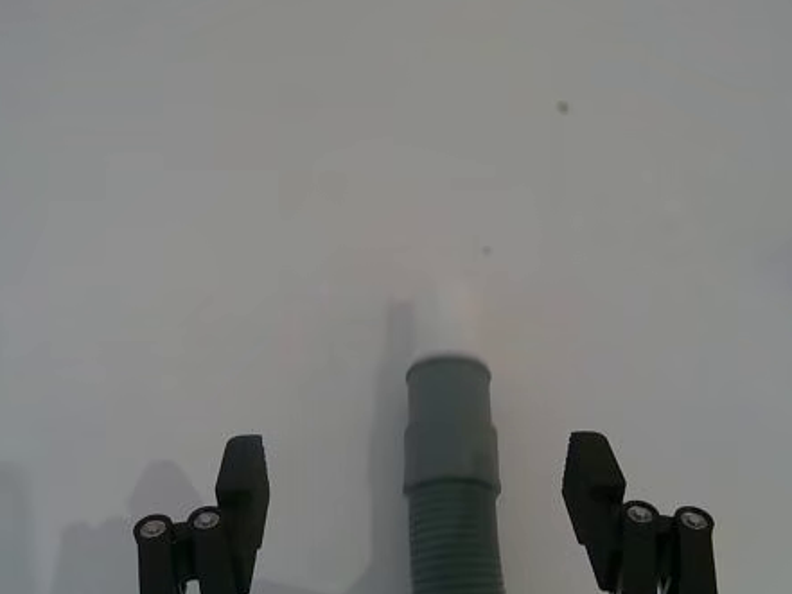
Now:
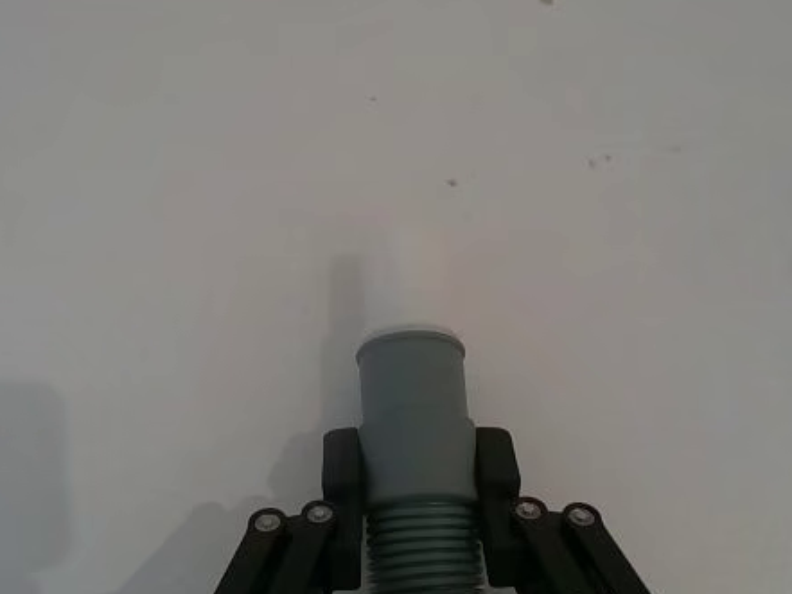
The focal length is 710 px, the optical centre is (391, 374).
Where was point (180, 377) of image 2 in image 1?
[265, 387]
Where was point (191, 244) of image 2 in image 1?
[276, 286]
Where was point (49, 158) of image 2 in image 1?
[169, 215]
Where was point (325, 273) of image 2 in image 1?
[381, 314]
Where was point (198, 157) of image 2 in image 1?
[284, 219]
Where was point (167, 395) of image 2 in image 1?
[254, 400]
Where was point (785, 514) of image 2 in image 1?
[747, 521]
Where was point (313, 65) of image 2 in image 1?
[376, 153]
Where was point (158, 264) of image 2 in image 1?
[251, 300]
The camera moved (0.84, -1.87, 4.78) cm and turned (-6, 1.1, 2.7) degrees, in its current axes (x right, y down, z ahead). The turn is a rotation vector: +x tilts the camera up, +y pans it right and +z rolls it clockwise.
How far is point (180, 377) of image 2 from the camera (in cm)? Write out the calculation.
Same point in image 1: (265, 387)
Lens distortion: small
With the camera's turn undone = (265, 387) rotated by (6, -1.1, -2.7) degrees = (249, 319)
Disparity in x = 249 - 180 = 69 px
Pixels from centre = 249 - 391 = -142 px
Depth = (focal length * move right - pixels from centre * move ahead) / disparity = (710 * 0.84 - (-142) * 4.78) / 69 = (596.4 - (-678.76)) / 69 = 1275.16 / 69 = 18.5 cm
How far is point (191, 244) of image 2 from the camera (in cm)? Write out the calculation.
Same point in image 1: (276, 286)
Lens distortion: small
With the camera's turn undone = (276, 286) rotated by (6, -1.1, -2.7) degrees = (254, 215)
Disparity in x = 254 - 191 = 63 px
Pixels from centre = 254 - 391 = -137 px
Depth = (focal length * move right - pixels from centre * move ahead) / disparity = (710 * 0.84 - (-137) * 4.78) / 63 = (596.4 - (-654.86)) / 63 = 1251.26 / 63 = 19.9 cm
